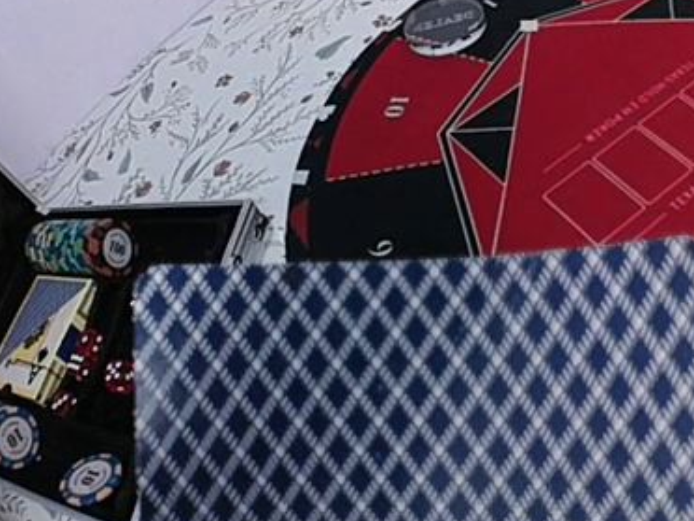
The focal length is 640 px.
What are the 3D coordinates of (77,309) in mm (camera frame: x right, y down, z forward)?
(-180, 32, 399)

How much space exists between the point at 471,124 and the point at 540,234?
0.10 m

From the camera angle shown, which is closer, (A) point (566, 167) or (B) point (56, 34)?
(A) point (566, 167)

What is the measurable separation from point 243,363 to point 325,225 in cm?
32.1

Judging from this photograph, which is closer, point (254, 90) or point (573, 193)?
point (573, 193)

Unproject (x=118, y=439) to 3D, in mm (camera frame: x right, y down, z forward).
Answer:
(-131, 100, 337)

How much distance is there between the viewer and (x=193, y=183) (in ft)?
1.50

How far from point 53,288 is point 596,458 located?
43.3cm

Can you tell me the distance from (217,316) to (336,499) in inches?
0.83

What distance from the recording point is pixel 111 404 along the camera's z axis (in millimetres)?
362

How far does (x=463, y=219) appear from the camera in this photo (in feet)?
1.13

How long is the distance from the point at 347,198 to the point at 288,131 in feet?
0.30

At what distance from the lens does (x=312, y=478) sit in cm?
5.8

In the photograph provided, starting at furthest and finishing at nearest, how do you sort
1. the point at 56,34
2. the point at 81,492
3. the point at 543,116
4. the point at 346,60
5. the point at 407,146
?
the point at 56,34
the point at 346,60
the point at 407,146
the point at 543,116
the point at 81,492

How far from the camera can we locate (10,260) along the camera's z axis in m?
0.43

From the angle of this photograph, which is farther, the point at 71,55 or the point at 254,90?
the point at 71,55

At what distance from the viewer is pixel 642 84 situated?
13.63 inches

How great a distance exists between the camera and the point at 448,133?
0.38m

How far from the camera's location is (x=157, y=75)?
1.879 feet

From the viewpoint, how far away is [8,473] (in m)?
0.35

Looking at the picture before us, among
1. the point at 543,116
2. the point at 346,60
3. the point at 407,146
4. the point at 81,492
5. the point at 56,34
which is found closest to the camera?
the point at 81,492

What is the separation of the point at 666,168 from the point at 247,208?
0.785 feet

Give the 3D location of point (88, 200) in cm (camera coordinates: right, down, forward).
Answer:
(-21.8, -5.0, 50.6)
